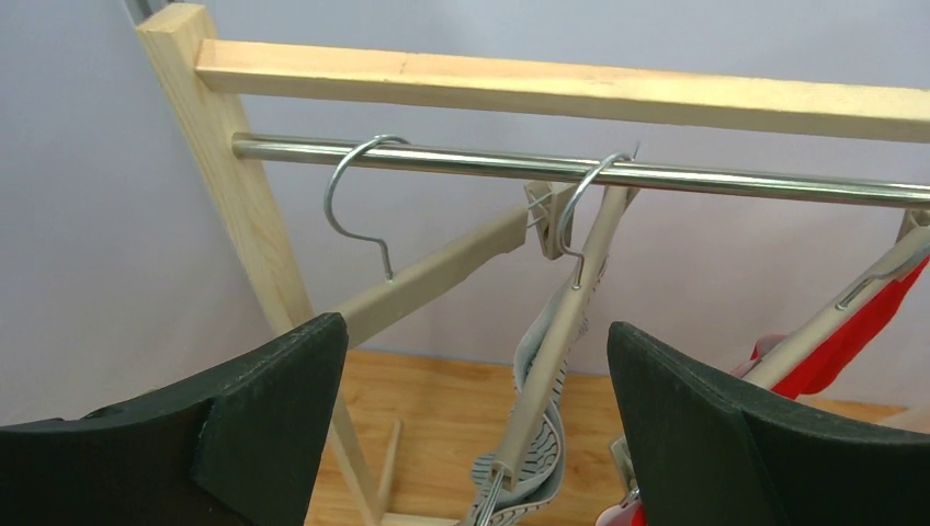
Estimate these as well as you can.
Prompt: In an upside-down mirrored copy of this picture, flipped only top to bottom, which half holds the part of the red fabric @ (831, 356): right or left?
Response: right

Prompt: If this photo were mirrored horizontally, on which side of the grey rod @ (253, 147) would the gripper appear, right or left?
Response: left

